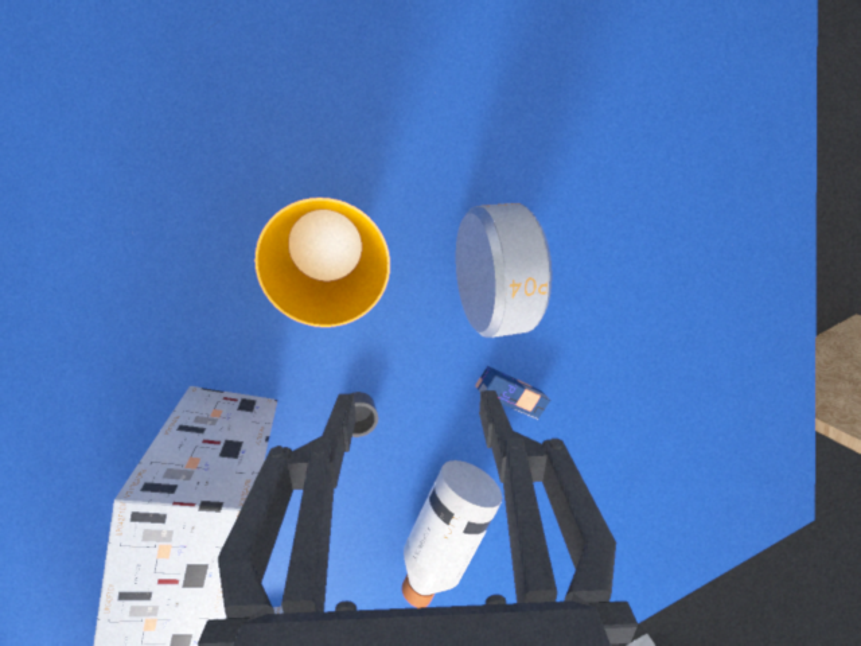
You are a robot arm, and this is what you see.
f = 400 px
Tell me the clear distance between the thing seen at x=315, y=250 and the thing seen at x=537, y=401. 13.5 centimeters
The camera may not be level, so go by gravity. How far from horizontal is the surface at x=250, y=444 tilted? 90 degrees
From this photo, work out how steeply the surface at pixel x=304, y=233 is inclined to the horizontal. 0 degrees
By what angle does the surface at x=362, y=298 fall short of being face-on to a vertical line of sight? 82 degrees
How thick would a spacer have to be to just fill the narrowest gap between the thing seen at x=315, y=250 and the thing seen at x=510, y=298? 5.8 centimeters
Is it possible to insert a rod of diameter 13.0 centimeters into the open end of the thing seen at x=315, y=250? nope
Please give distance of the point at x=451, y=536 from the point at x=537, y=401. 13.0 centimeters
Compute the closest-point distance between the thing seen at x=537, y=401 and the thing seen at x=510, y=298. 5.2 centimeters
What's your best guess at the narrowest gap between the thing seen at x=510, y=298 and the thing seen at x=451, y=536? 13.4 centimeters
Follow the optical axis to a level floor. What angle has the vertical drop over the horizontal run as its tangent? 66 degrees
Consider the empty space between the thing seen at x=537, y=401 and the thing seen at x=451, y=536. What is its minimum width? 6.9 centimeters
